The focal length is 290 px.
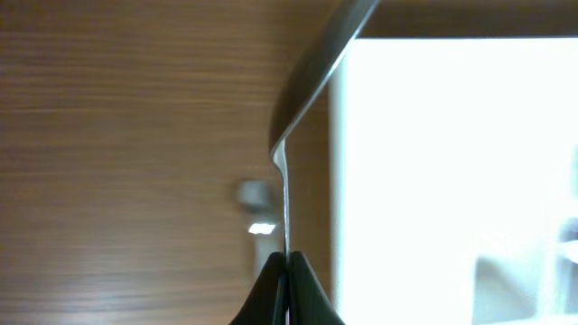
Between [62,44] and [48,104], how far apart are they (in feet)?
0.14

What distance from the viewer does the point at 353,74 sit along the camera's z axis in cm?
22.5

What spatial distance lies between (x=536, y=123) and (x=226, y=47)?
0.27 m

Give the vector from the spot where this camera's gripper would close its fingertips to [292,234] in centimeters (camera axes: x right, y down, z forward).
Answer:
(0.3, 2.5, 14.9)

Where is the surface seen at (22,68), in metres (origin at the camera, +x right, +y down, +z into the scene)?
(-0.184, -0.065, 0.200)

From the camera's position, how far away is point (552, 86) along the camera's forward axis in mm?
243

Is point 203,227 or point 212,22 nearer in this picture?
point 212,22

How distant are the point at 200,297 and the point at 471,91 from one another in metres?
0.28

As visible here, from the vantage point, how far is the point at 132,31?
20.4cm

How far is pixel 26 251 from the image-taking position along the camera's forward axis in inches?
8.69

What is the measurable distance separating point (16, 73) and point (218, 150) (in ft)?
0.47

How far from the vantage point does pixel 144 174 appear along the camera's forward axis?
222 mm

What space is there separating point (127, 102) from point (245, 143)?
0.294 feet

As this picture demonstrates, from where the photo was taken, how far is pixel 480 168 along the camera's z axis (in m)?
0.25

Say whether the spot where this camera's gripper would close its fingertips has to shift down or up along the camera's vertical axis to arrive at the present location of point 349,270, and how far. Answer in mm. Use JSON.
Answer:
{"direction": "down", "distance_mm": 59}

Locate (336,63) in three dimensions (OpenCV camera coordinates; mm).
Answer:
(35, -76, 223)

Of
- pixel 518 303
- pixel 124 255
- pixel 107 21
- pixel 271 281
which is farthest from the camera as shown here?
pixel 518 303

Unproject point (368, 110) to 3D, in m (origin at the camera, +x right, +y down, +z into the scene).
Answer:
(0.062, -0.042, 0.232)

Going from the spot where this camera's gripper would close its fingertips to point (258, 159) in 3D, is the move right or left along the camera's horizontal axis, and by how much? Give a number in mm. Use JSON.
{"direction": "left", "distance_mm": 24}

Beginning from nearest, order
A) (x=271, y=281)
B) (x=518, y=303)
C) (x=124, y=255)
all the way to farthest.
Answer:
(x=271, y=281) < (x=124, y=255) < (x=518, y=303)

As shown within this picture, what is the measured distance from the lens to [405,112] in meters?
0.23

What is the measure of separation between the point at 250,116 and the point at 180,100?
5.3cm

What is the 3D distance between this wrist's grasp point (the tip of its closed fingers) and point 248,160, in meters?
0.14

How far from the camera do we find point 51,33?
0.650 feet

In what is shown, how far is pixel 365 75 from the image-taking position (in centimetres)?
22.6

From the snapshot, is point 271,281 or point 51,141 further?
point 51,141

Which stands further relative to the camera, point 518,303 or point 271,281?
point 518,303
